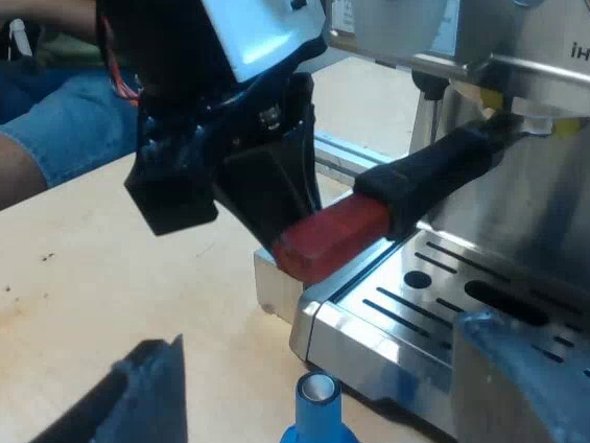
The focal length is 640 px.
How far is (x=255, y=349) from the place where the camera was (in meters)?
0.466

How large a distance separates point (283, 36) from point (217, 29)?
2.4 centimetres

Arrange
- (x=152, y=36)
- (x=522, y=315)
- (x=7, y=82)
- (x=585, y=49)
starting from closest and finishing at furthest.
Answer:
1. (x=152, y=36)
2. (x=585, y=49)
3. (x=522, y=315)
4. (x=7, y=82)

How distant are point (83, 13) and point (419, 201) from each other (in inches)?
39.12

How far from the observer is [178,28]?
0.199 m

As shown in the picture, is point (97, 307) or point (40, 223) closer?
point (97, 307)

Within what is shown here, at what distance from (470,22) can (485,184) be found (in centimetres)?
18.6

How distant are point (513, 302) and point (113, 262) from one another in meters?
0.333

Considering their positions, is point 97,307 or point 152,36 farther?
point 97,307

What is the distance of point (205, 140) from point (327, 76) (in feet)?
2.401

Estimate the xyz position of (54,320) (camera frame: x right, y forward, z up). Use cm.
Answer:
(-18.6, 50.1, -7.7)

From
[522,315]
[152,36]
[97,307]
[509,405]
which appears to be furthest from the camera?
[97,307]

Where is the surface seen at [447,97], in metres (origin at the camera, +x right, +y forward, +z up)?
(0.101, 0.425, 0.082)

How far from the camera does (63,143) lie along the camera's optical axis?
1.029 metres

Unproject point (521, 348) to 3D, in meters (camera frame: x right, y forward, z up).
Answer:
(0.035, 0.099, -0.020)

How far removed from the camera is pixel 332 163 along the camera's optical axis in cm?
65.2

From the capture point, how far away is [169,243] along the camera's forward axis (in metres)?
0.578

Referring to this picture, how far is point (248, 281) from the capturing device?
53.1cm

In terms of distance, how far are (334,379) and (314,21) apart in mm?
205

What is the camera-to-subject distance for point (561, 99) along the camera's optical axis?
0.853 ft

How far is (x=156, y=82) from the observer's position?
21.4cm

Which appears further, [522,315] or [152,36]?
[522,315]

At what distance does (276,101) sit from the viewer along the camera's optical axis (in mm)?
216
